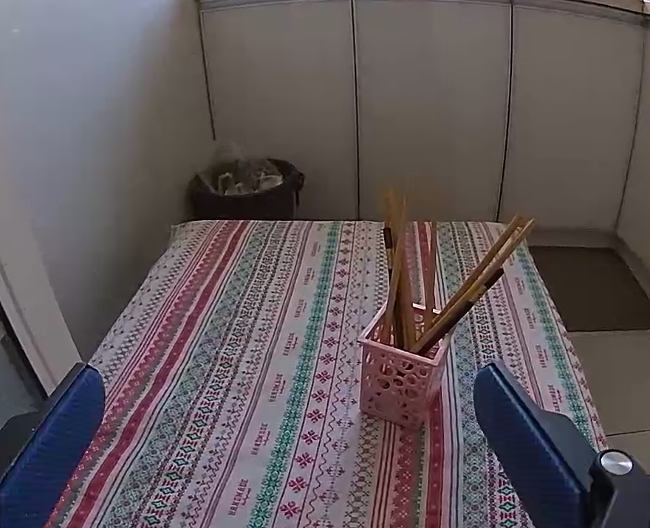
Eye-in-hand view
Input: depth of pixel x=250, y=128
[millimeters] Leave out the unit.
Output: 1167
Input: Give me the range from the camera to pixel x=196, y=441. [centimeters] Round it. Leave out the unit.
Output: 42
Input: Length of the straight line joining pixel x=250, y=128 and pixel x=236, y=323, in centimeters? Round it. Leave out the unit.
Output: 74
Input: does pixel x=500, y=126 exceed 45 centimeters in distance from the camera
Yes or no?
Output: Yes.
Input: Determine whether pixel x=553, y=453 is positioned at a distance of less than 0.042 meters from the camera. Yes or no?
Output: No.
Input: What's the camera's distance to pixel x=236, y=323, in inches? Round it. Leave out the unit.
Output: 23
